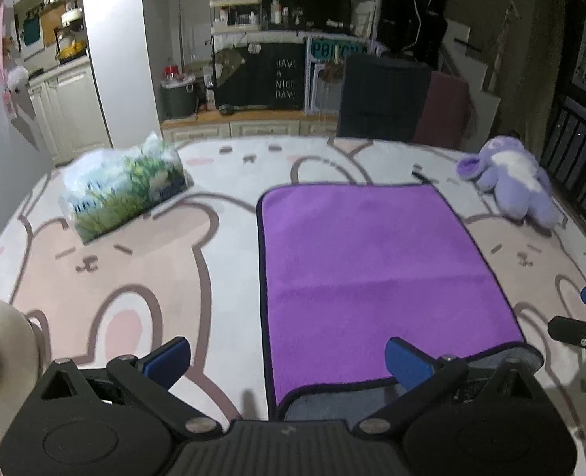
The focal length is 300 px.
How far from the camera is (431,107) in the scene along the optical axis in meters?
1.662

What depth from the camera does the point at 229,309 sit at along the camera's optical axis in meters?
0.279

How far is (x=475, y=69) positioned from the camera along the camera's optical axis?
5.347 feet

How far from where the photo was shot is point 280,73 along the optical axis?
1790mm

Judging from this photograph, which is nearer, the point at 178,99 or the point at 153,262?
the point at 153,262

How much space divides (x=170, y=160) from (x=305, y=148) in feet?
0.805

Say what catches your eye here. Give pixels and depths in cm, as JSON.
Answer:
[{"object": "purple plush bunny", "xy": [514, 184], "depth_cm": 40.0}, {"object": "purple towel", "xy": [372, 267], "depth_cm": 31.7}, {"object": "tissue pack", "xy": [125, 188], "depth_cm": 33.4}]

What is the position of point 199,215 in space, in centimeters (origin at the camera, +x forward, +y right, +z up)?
(37.9, -12.3, 3.1)

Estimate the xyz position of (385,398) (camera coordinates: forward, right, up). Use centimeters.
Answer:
(20.8, 7.8, -13.0)

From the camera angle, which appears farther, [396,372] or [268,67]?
[268,67]

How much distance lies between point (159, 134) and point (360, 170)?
6.253ft

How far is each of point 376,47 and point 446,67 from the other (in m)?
0.557

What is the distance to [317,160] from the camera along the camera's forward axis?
0.489m

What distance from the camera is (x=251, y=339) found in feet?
0.843

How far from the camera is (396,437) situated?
54mm

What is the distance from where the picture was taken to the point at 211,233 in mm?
354

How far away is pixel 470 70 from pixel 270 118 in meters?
1.562

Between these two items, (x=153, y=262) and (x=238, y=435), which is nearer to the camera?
(x=238, y=435)
